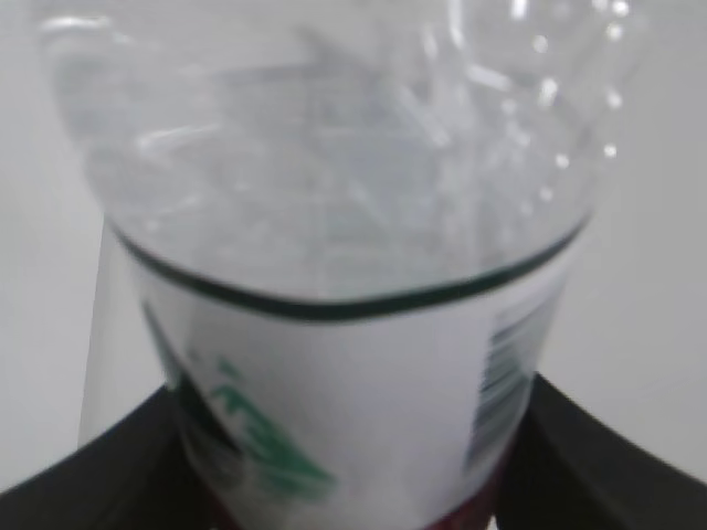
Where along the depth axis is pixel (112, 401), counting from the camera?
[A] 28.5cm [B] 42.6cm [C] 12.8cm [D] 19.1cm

B

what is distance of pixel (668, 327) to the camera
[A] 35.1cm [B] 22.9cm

A

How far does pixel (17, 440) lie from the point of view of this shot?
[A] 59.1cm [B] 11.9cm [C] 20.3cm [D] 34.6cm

D

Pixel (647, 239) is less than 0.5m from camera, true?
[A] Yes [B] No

A

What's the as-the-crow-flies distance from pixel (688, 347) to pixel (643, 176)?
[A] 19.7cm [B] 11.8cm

B

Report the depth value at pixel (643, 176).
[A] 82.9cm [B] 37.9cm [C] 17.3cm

B

